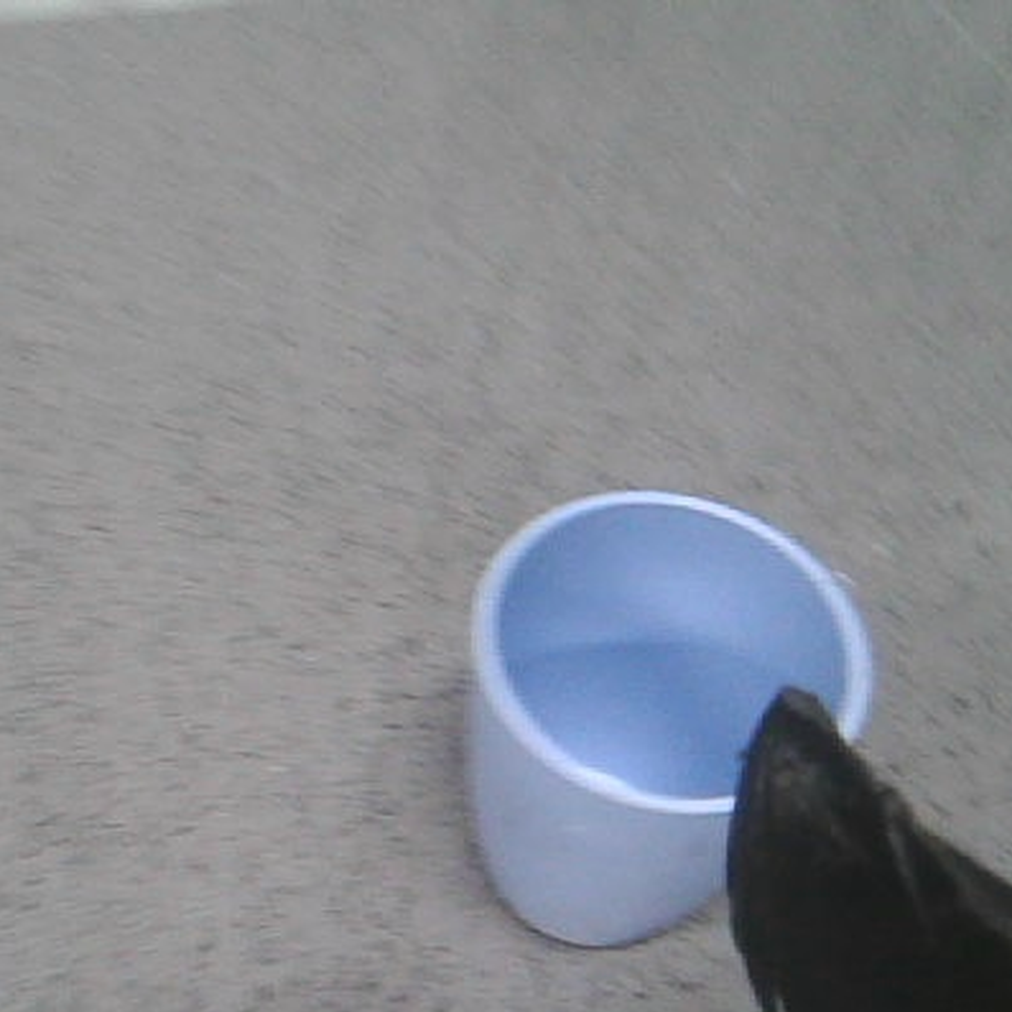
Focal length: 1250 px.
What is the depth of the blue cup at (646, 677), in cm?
30.0
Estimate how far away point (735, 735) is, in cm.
30.2
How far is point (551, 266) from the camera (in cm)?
49.3
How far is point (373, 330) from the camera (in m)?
0.469
